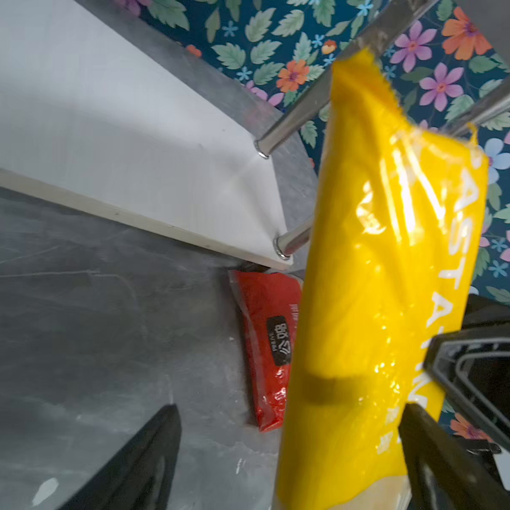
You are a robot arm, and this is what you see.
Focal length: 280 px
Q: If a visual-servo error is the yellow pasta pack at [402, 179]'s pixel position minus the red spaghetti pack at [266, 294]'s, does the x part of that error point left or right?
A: Right.
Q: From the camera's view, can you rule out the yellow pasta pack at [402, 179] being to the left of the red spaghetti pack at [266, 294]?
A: Yes.
